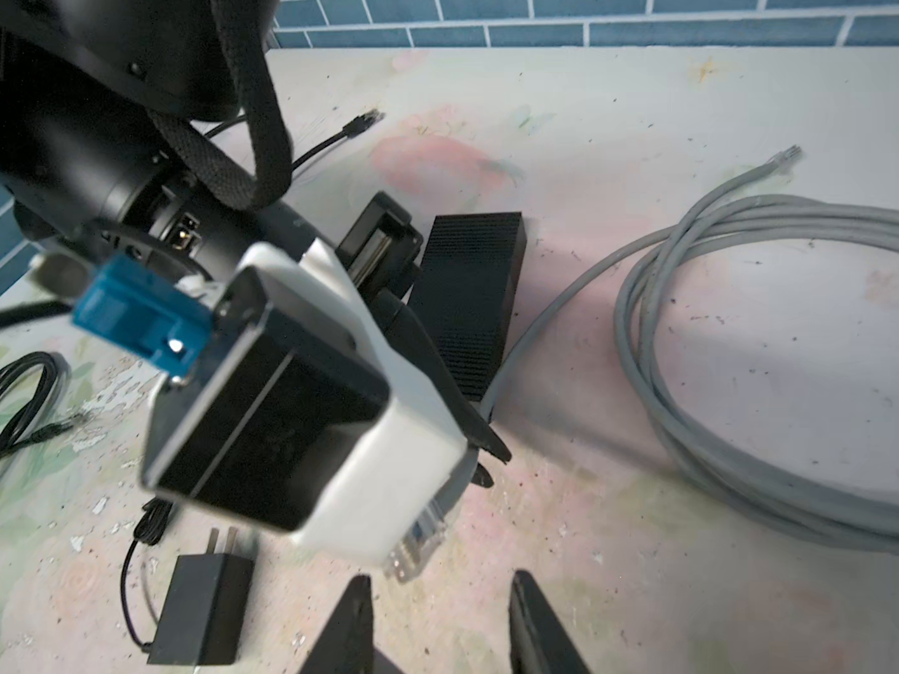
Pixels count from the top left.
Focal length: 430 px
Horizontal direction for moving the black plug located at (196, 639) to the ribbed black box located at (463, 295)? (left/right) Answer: right
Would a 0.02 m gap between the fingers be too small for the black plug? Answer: yes
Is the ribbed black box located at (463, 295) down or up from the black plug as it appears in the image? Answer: up
